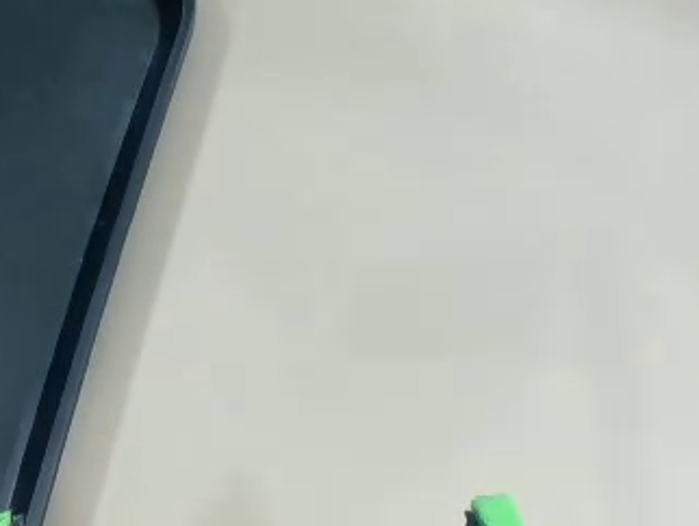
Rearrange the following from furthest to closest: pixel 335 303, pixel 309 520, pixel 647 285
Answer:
pixel 647 285 → pixel 335 303 → pixel 309 520

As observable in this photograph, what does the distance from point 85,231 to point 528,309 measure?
0.156m

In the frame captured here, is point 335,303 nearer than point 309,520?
No

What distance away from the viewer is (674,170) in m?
0.307

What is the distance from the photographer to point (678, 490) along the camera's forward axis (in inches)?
10.24

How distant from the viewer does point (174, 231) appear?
0.263m

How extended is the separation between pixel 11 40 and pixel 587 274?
23.5cm

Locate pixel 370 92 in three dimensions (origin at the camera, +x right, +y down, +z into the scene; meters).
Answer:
(0.009, -0.065, 0.294)

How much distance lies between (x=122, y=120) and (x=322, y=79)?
0.076m

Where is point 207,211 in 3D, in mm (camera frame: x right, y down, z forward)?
(-49, -18, 267)

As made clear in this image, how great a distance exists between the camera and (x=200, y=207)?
0.267 meters

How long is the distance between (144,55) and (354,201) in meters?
0.096

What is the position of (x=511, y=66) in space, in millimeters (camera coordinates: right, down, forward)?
(67, -80, 310)

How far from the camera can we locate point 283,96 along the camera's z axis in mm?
288

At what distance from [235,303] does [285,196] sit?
4.3 cm

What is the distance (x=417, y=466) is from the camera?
9.78 inches

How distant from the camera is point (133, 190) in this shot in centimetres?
25.5

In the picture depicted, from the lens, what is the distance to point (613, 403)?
0.267 m

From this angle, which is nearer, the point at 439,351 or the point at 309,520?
the point at 309,520

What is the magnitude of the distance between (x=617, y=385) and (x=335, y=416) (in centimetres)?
10.3

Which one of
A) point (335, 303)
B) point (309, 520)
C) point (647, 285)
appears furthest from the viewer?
point (647, 285)

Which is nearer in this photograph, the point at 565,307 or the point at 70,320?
the point at 70,320

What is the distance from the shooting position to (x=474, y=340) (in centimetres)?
26.7
